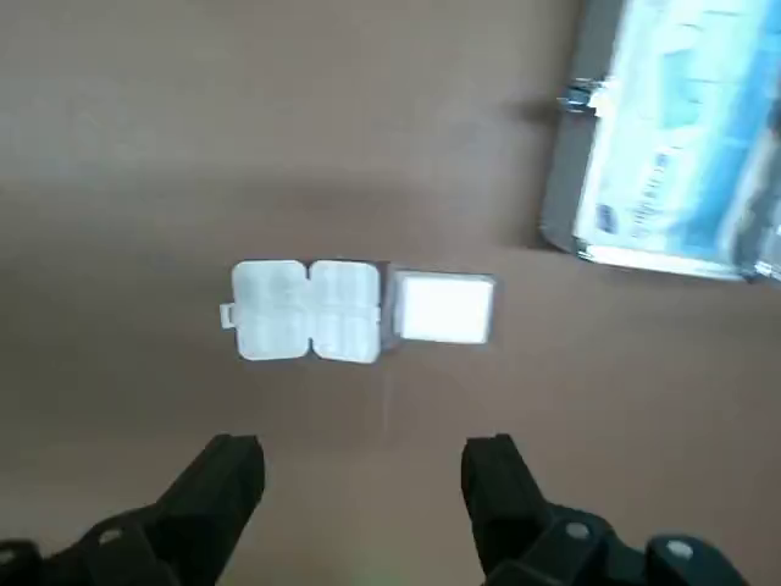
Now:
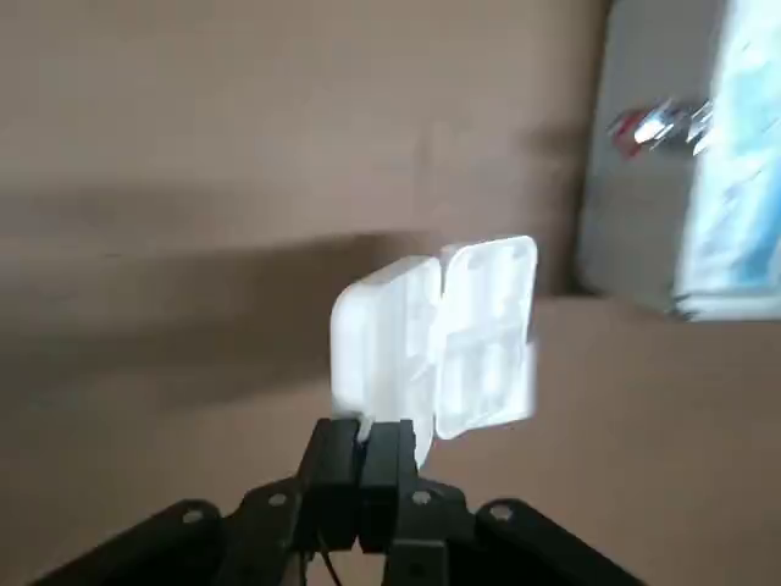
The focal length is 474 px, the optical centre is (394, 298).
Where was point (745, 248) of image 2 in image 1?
[682, 215]
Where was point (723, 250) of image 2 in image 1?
[655, 214]
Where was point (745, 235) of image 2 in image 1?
[681, 202]
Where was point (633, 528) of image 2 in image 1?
[595, 478]
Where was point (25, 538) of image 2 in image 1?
[133, 347]
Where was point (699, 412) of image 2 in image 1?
[678, 384]
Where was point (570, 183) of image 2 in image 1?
[545, 149]
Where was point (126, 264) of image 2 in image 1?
[203, 177]
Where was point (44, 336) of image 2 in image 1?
[154, 218]
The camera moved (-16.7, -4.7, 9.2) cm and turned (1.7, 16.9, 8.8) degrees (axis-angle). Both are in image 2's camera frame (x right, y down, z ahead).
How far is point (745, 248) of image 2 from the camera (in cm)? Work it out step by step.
Same point in image 1: (682, 215)
Lens distortion: small
Without the rotation = (682, 215) rotated by (-1.7, -16.9, -8.8) degrees = (503, 210)
Disparity in x = 503 - 745 = -242 px
Pixels from centre = 503 - 394 = 109 px
Depth = (focal length * move right - pixels from centre * move ahead) / disparity = (474 * (-16.7) - 109 * 9.2) / (-242) = (-7915.8 - 1002.8) / (-242) = -8918.6 / (-242) = 36.9 cm
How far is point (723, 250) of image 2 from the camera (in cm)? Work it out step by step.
Same point in image 1: (655, 214)
Lens distortion: small
Without the rotation = (655, 214) rotated by (-1.7, -16.9, -8.8) degrees = (481, 211)
Disparity in x = 481 - 723 = -242 px
Pixels from centre = 481 - 394 = 87 px
Depth = (focal length * move right - pixels from centre * move ahead) / disparity = (474 * (-16.7) - 87 * 9.2) / (-242) = (-7915.8 - 800.4) / (-242) = -8716.2 / (-242) = 36.0 cm
